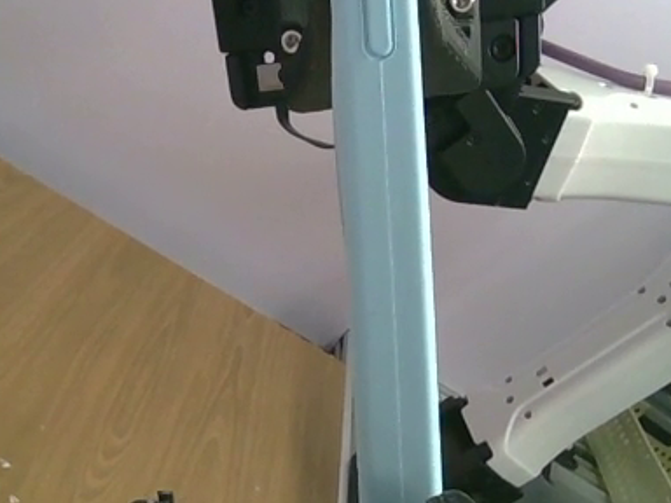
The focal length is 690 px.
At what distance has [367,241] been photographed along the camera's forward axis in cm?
9.7

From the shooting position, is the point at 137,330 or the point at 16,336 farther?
the point at 137,330

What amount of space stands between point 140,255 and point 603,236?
0.50 meters

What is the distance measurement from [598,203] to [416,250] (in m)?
0.72

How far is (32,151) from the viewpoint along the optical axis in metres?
0.75

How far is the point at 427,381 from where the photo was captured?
97 mm

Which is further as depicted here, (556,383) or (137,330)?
(137,330)

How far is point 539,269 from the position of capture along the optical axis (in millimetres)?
796

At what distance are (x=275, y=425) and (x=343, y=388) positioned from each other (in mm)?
133

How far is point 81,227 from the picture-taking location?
0.68 metres

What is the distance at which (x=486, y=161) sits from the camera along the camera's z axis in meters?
0.32

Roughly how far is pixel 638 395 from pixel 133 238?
502 mm

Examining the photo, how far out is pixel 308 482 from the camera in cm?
58.4

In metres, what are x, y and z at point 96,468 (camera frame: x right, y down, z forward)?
(-0.168, 0.153, 0.464)

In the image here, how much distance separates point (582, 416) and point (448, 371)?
1.278 feet

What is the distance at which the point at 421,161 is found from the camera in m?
0.10

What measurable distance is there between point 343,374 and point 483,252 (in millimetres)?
210

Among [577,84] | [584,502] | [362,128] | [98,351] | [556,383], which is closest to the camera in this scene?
[362,128]

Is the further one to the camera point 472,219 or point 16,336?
point 472,219

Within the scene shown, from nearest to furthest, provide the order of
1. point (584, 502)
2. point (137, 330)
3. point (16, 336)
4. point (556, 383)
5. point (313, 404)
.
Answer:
point (556, 383), point (16, 336), point (137, 330), point (313, 404), point (584, 502)

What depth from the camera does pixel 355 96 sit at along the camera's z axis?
0.10 m

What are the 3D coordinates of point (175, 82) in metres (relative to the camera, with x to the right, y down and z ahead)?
(-0.166, -0.175, 0.713)

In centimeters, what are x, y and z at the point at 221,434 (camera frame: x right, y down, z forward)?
(-9.7, 15.4, 56.6)
